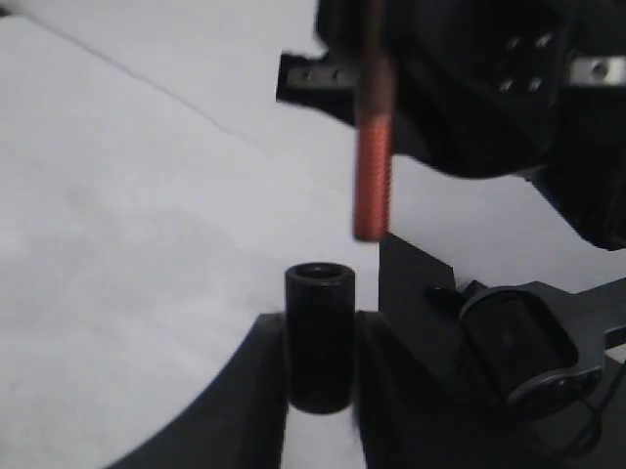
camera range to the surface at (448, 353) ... 566 millimetres
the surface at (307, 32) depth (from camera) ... 602 millimetres
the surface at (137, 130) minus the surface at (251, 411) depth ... 526 millimetres
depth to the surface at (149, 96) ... 678 millimetres
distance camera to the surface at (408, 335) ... 556 millimetres
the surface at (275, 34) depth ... 608 millimetres
